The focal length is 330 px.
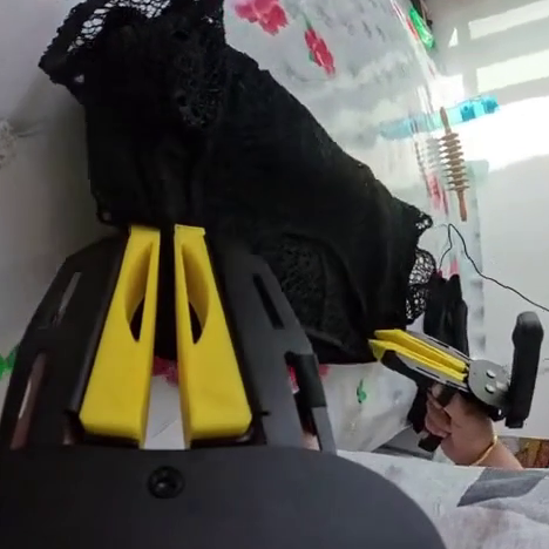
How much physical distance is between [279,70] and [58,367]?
1.260 ft

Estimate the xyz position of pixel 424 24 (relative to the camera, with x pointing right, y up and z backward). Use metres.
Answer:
(0.787, 1.082, -1.214)

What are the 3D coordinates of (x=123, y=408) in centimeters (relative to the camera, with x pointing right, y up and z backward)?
(-3.0, -2.9, -6.2)

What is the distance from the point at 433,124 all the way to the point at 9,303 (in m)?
1.22

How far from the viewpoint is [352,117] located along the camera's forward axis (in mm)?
483

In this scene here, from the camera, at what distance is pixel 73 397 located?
0.194ft

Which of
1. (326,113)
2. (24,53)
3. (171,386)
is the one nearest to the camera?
(24,53)

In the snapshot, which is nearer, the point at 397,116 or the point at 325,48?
the point at 325,48

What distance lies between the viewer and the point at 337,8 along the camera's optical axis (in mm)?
510

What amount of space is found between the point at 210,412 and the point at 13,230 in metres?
0.16

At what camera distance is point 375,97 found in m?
0.58

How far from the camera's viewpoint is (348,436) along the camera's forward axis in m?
0.46

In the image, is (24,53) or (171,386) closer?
(24,53)

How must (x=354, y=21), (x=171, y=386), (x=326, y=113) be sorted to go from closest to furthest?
(x=171, y=386) → (x=326, y=113) → (x=354, y=21)

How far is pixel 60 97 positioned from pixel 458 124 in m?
1.38

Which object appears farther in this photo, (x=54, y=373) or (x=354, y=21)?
(x=354, y=21)

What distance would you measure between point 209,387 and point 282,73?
37.7cm

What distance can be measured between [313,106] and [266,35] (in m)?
0.11

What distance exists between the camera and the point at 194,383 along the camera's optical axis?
7.1cm

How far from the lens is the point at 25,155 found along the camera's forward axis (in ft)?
0.47

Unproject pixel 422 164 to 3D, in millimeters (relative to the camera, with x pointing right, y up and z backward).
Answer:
(394, 260, -798)

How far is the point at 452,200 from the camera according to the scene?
3.512 feet

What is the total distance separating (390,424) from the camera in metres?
0.59
